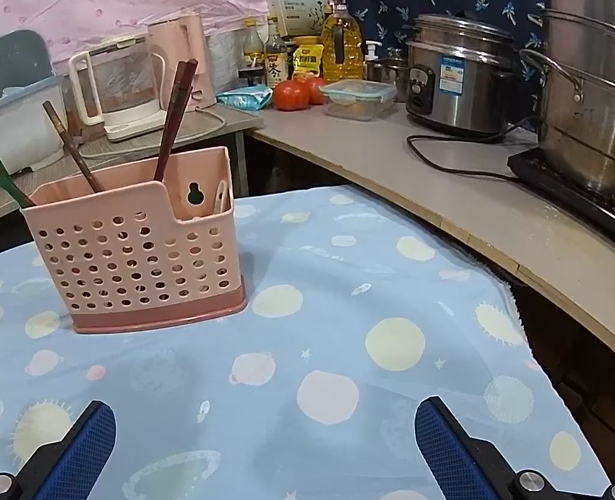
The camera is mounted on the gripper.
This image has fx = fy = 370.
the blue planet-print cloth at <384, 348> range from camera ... 30.9 cm
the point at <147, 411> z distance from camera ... 25.3 cm
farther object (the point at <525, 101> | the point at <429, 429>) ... the point at <525, 101>
